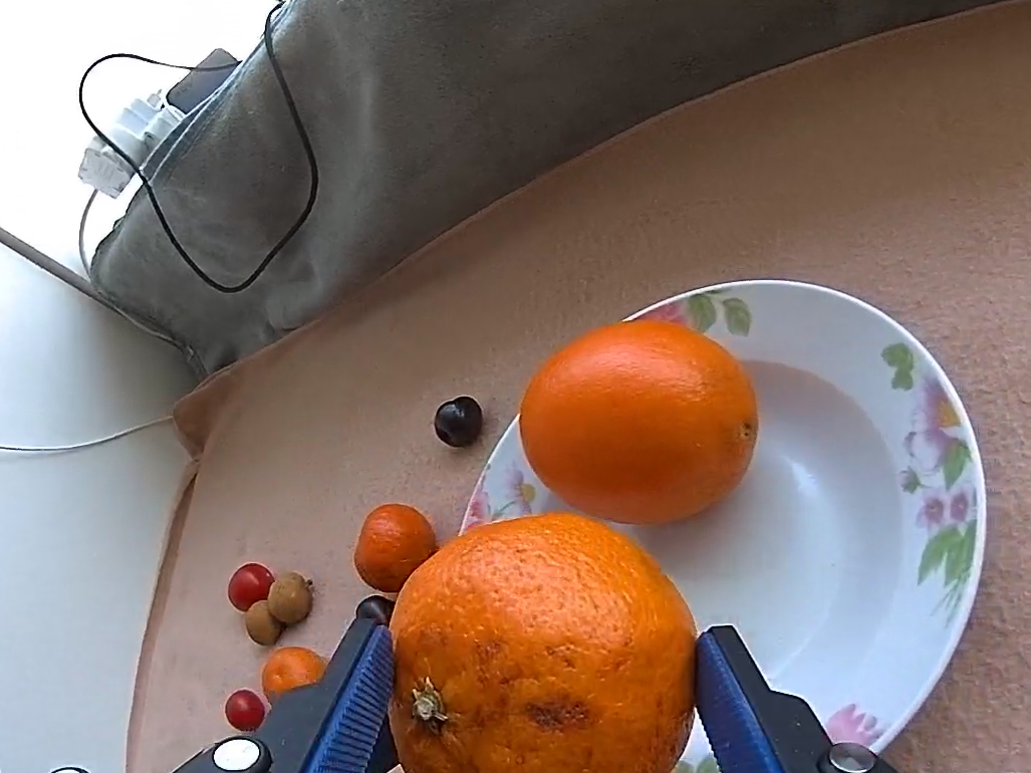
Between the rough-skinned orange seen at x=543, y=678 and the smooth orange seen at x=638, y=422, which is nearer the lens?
The rough-skinned orange.
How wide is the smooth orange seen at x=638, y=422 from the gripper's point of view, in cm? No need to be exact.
Around 7 cm.
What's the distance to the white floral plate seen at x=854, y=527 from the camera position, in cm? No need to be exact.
Around 17 cm.
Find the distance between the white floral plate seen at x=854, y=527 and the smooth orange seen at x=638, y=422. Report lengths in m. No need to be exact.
Around 0.07 m.
